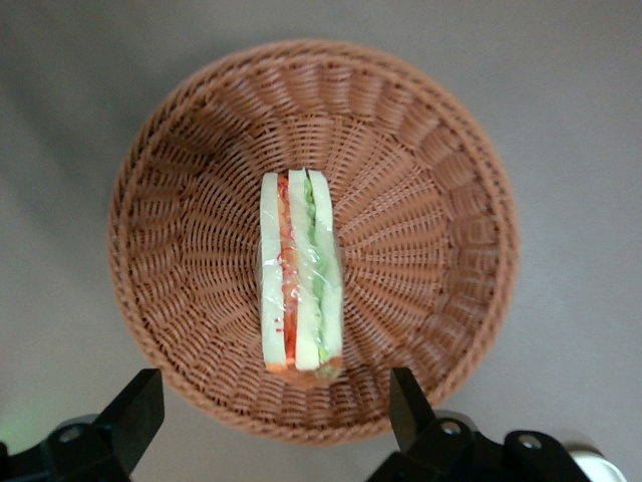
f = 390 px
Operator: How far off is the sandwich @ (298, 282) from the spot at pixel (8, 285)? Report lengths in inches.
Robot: 11.9 inches.
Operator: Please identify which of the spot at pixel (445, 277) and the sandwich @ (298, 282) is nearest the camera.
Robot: The sandwich @ (298, 282).
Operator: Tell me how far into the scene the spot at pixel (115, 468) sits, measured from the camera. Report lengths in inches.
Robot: 3.3 inches.
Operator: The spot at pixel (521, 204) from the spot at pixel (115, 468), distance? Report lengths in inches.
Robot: 12.4 inches.
